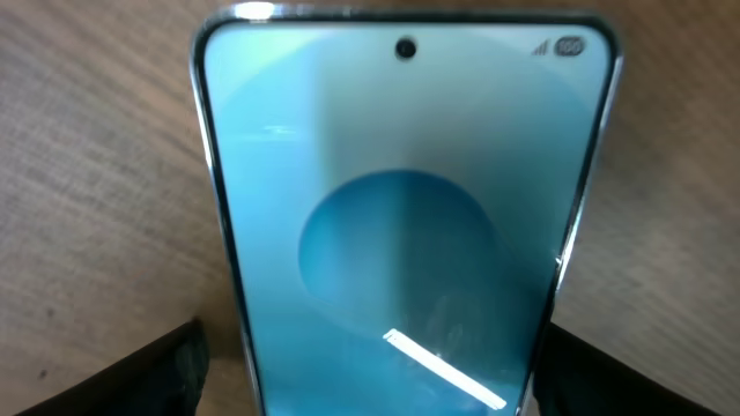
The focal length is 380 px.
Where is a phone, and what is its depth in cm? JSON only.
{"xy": [401, 125], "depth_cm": 6.6}
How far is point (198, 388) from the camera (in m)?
0.09
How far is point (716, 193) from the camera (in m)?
0.08
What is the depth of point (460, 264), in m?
0.08
